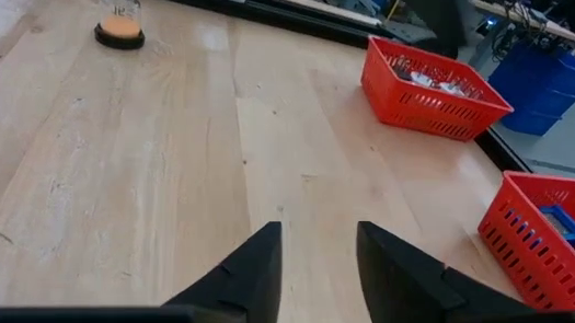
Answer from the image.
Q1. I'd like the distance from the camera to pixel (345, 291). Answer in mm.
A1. Approx. 219mm

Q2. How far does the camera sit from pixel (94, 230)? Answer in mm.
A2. Approx. 196mm

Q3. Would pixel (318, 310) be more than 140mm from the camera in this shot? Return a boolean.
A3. True

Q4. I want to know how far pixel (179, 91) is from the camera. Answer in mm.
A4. Approx. 324mm

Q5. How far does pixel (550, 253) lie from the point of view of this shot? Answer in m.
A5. Approx. 0.237m

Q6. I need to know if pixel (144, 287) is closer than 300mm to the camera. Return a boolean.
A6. True

